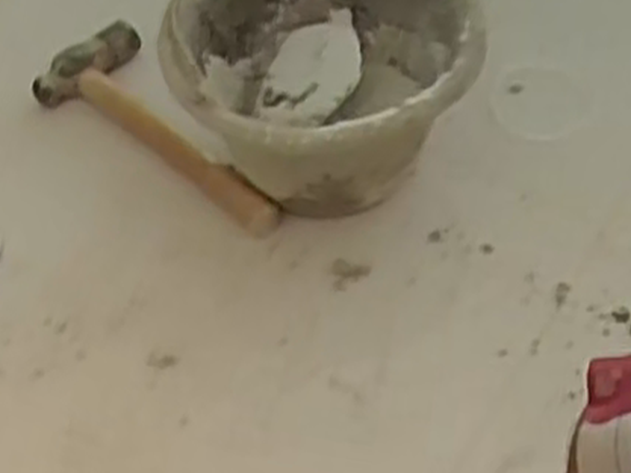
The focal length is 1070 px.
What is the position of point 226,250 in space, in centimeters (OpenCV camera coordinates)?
(-7.7, 1.2, 91.7)

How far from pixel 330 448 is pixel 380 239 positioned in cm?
19.2

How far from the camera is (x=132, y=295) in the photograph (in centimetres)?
88.6

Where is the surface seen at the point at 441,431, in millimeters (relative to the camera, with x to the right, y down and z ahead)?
(94, 145, 801)

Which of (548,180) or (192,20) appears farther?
(548,180)

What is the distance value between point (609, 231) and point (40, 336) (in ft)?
1.601

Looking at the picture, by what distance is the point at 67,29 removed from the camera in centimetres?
118.5

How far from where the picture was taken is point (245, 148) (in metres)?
0.811

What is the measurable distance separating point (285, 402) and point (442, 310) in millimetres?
149

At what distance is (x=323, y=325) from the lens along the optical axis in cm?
86.5

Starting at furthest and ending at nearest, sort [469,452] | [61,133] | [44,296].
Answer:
[61,133] > [44,296] > [469,452]

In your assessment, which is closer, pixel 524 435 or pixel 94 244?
pixel 524 435

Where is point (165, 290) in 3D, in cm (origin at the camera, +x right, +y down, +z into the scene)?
(-12.5, 4.5, 88.5)

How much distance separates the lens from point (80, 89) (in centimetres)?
101.9

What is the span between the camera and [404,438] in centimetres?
79.8

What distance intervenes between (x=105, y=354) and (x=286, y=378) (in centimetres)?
15.2

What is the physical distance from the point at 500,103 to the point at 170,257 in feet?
1.106

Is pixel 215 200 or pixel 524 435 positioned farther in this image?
pixel 215 200

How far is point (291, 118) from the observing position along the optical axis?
93.6 centimetres

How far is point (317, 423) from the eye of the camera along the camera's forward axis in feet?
2.667

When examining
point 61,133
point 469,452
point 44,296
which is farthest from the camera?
point 61,133

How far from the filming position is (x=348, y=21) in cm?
90.9

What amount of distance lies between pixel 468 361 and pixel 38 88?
0.487 meters
